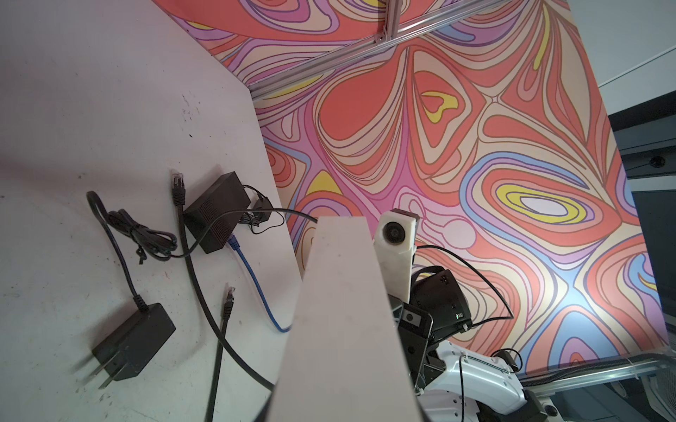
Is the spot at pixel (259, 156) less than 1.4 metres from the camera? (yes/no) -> yes
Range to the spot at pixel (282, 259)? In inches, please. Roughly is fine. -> Depth: 24 inches.
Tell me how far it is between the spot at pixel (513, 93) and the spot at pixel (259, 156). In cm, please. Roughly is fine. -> I get 73 centimetres.
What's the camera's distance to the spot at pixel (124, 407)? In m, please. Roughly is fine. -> About 0.21 metres.
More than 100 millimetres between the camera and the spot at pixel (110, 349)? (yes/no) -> yes
